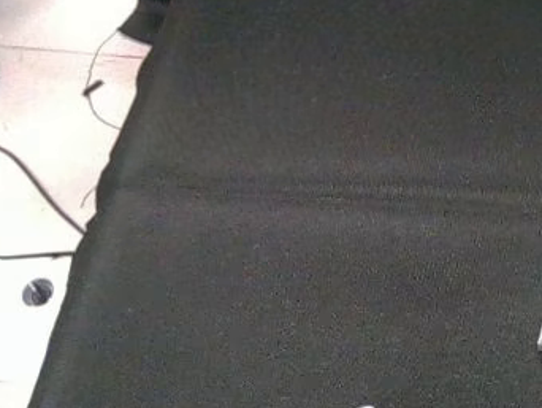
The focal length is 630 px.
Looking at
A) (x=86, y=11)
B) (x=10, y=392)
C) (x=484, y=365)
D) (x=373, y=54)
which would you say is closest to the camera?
(x=484, y=365)

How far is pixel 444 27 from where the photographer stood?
0.276m

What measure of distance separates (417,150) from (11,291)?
2.063 ft

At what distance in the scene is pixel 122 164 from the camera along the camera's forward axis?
10.54 inches

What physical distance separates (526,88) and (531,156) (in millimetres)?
34

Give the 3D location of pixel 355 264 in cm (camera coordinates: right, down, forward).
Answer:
(3.1, 2.2, 22.7)

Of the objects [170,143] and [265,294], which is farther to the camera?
[170,143]

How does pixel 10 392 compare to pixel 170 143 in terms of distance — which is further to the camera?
pixel 10 392

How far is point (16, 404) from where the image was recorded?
0.534 m

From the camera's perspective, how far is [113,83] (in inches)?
52.26

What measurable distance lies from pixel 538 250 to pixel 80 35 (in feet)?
4.444

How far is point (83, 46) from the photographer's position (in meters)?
1.398

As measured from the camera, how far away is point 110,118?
1.281 m

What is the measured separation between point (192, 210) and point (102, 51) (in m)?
1.218

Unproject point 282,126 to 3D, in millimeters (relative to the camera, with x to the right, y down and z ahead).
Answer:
(5, -32, 263)

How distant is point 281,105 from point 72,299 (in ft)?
0.372

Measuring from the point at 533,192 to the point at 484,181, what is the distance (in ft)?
0.062

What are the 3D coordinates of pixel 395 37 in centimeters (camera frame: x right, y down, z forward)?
(5.6, -7.4, 27.7)

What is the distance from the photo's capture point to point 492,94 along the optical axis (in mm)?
255

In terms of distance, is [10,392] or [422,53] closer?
[422,53]

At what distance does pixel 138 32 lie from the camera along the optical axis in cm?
136.3

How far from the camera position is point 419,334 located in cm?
21.0

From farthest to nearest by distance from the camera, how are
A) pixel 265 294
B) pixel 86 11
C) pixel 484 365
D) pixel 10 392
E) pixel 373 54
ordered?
pixel 86 11 > pixel 10 392 > pixel 373 54 > pixel 265 294 > pixel 484 365
